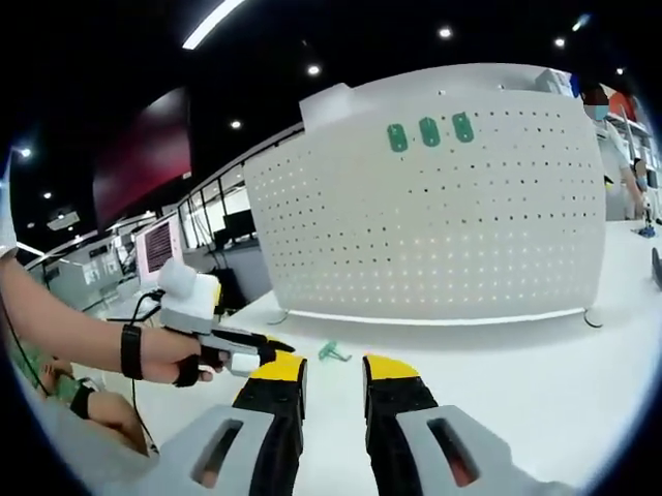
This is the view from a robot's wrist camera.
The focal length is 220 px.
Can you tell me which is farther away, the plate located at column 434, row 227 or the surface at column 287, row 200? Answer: the surface at column 287, row 200
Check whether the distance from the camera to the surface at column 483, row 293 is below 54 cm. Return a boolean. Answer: true
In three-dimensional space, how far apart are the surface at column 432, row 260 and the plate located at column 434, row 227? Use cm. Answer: 5.3 cm
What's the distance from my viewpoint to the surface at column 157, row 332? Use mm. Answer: 172 mm
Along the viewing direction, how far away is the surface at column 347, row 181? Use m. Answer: 0.344 m
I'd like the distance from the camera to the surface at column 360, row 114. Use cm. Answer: 29.3 cm
